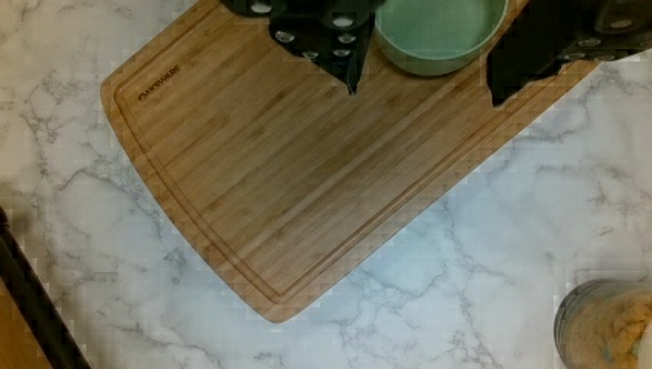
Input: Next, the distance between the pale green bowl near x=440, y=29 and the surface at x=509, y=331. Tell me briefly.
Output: The distance is about 11.1 inches.
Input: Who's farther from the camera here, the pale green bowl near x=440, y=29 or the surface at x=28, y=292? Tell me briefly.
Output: That's the pale green bowl near x=440, y=29.
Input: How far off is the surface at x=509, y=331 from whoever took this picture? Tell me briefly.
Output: The surface at x=509, y=331 sits about 16.4 inches away.
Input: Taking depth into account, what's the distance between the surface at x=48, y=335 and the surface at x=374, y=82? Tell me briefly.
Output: Roughly 13.4 inches in a straight line.
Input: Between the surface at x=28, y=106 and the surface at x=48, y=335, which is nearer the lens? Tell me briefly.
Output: The surface at x=48, y=335 is nearer.
